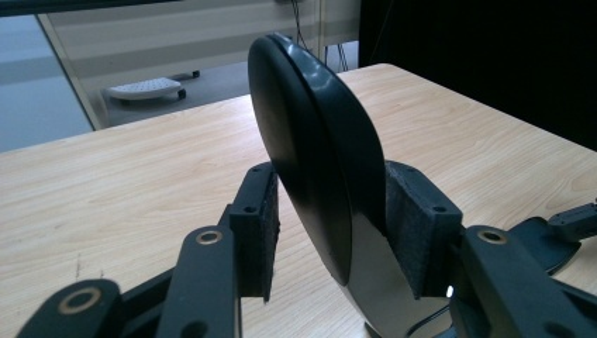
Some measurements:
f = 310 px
point (x=378, y=21) depth (from camera) (meters): 1.421
closer one (point (x=240, y=157), point (x=303, y=31)): point (x=240, y=157)
spatial distance point (x=168, y=109) to point (x=378, y=21) (meters): 1.247
camera distance point (x=368, y=254) minus point (x=496, y=264) (meters): 0.033
point (x=168, y=109) compared to point (x=404, y=245), nearer: point (x=404, y=245)
